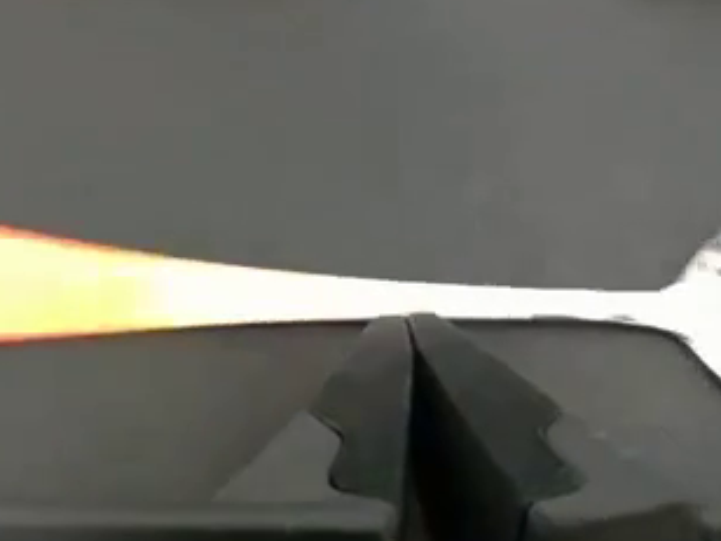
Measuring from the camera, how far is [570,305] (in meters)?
0.114

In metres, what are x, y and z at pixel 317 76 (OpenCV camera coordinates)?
(-0.007, -0.033, 0.125)

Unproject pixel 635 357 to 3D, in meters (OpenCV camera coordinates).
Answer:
(0.041, 0.013, 0.114)

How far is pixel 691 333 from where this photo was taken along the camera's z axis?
0.114 m

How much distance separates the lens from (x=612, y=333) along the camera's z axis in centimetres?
11.5

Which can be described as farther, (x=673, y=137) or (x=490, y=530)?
(x=673, y=137)

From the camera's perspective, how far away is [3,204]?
0.387ft

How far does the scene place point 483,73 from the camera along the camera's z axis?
125 millimetres

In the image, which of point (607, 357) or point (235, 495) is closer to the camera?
point (235, 495)

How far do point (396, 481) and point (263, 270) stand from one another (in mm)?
58

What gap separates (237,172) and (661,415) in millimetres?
74

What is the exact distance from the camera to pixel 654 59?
0.126m

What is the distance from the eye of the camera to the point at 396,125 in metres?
0.122

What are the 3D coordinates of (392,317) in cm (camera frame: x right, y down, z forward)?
(0.4, 0.6, 10.7)

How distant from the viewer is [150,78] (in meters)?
0.124

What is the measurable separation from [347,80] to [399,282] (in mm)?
36

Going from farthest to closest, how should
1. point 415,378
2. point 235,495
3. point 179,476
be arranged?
point 179,476
point 415,378
point 235,495

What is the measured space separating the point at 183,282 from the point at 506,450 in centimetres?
6.3

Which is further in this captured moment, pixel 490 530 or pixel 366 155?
pixel 366 155

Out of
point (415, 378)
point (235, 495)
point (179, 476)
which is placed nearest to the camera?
point (235, 495)

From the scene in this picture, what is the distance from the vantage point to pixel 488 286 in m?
0.116

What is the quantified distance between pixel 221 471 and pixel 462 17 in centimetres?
8.4
